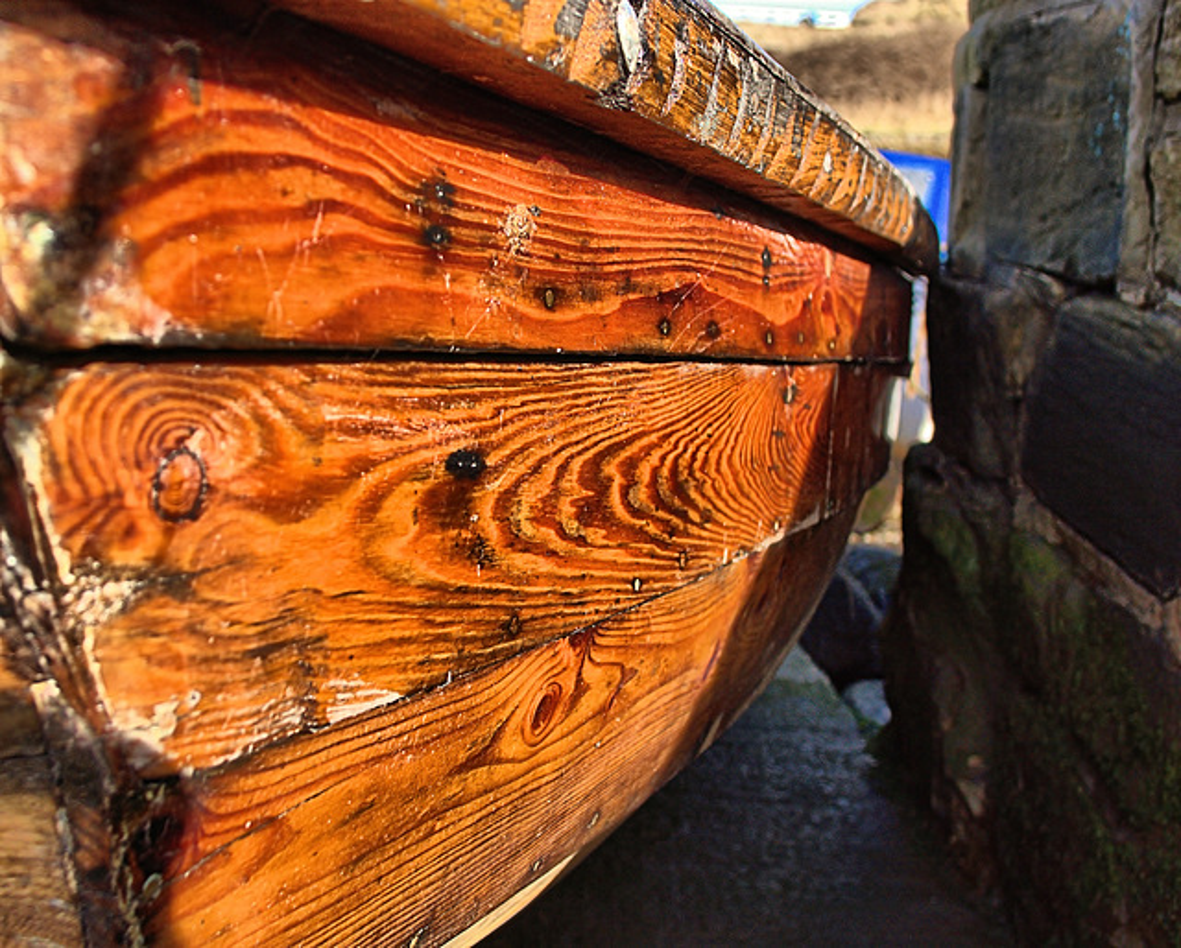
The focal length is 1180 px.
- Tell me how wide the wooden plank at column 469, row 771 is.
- 6.2 inches
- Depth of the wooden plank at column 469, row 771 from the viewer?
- 34.5 inches
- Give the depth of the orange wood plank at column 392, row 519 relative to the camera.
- 29.9 inches
